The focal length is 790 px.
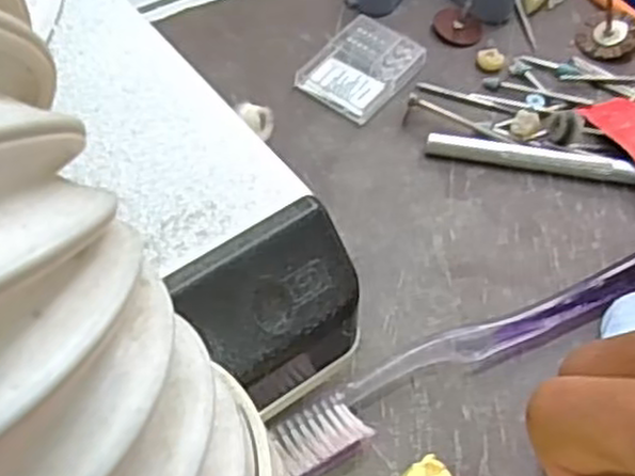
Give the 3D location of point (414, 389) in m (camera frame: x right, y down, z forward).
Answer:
(0.030, 0.048, 0.245)

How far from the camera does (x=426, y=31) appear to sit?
1.124 feet

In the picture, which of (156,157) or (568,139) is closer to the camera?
(156,157)

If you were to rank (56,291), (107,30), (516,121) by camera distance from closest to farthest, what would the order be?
(56,291) < (107,30) < (516,121)

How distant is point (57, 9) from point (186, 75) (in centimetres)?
4.7

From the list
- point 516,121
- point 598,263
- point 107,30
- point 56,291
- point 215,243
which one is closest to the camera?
point 56,291

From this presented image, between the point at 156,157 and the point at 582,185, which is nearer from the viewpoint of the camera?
the point at 156,157

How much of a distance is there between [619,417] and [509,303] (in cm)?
11.7

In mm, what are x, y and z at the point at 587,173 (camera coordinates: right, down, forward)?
(98, -23, 295)

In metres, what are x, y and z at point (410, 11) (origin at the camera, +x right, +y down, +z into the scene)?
(0.039, -0.095, 0.348)

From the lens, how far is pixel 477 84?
0.324 m

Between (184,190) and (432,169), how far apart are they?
0.125 metres

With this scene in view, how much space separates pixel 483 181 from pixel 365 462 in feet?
0.391

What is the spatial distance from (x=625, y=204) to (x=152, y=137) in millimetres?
177

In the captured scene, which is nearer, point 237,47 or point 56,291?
point 56,291

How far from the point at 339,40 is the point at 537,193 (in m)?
0.101

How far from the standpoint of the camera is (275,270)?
19.4 centimetres

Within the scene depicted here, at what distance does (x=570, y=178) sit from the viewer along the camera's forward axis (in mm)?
300

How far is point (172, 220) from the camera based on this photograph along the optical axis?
194 mm

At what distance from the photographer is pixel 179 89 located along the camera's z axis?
0.221 meters

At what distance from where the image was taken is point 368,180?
0.967ft

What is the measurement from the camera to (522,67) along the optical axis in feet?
1.075

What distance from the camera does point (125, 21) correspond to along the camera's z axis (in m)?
0.237
